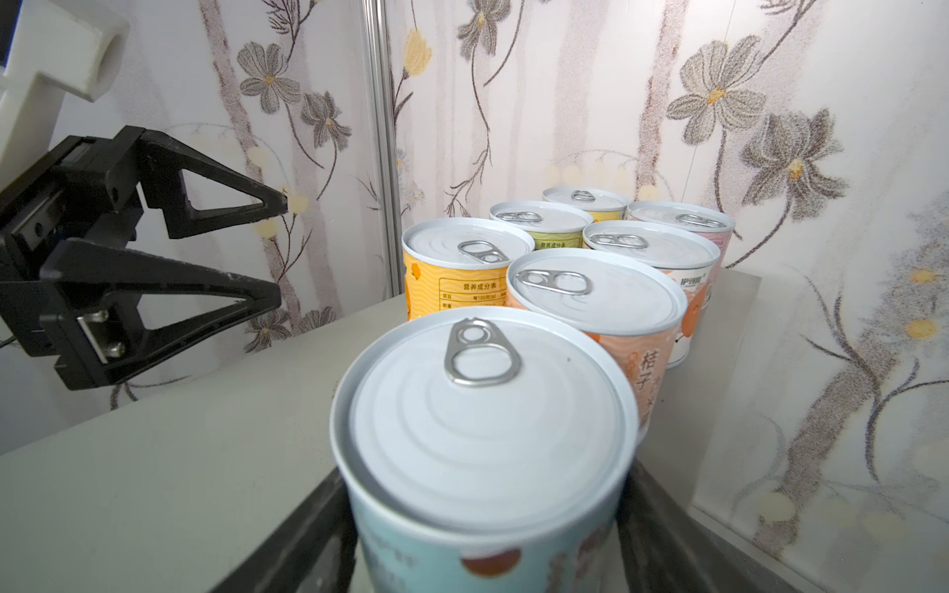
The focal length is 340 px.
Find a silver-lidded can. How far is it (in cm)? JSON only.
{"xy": [476, 402], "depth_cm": 8.2}
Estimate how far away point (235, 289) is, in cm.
17.2
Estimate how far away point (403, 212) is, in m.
0.805
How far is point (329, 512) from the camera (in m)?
0.080
